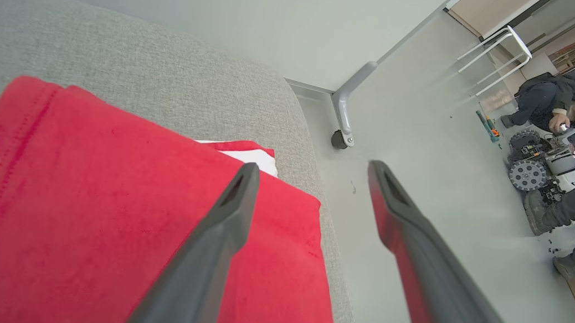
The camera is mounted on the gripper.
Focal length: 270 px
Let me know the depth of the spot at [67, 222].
Its depth is about 0.127 m.

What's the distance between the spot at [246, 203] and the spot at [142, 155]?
They're about 0.093 m apart.

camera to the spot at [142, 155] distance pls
0.157 m.

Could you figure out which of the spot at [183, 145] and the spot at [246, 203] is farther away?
That's the spot at [183, 145].

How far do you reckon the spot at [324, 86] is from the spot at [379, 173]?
Straight line: 0.813 m.

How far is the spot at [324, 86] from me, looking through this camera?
About 0.864 m.

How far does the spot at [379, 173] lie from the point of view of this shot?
Somewhere near 0.094 m.

